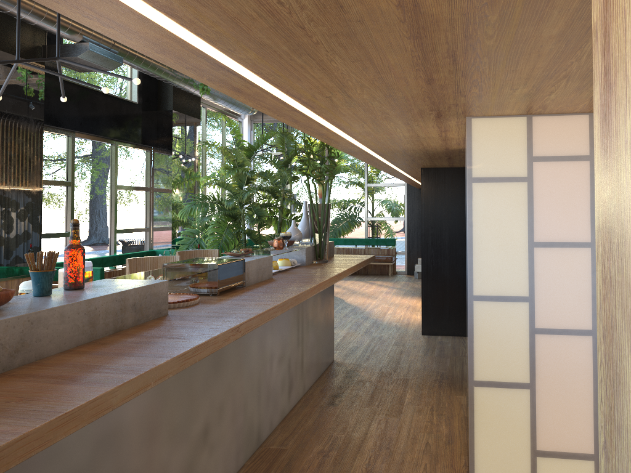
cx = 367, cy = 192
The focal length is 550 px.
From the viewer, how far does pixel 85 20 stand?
4.89ft

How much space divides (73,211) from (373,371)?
16.6ft

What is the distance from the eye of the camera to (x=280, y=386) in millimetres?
3901

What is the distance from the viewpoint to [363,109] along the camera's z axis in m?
2.83

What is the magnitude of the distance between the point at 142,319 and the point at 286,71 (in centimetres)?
116

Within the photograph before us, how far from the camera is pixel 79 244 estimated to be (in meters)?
2.15

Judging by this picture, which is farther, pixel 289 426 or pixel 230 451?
pixel 289 426

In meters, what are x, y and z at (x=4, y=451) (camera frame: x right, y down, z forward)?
(-0.71, 0.51, 1.07)

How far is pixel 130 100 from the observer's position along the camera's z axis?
8.94 meters

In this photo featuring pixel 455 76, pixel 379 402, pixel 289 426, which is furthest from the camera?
pixel 379 402

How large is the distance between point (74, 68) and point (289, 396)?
528 cm

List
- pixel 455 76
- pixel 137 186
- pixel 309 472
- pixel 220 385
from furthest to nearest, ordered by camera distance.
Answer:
pixel 137 186, pixel 309 472, pixel 220 385, pixel 455 76

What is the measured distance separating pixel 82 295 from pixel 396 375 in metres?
3.50

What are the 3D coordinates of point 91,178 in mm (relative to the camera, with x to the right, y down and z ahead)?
(-4087, -205, 8095)

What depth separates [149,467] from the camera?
227 centimetres

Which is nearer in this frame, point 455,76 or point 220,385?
point 455,76

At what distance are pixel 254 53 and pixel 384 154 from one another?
329 centimetres

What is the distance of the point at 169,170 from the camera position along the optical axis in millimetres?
9518

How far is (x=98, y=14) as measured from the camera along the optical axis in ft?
4.74

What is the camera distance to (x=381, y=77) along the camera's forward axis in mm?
2147

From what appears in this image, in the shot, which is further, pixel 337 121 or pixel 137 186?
pixel 137 186

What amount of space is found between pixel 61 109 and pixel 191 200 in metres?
3.26

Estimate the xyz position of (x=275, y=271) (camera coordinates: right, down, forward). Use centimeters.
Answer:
(-66, 57, 393)
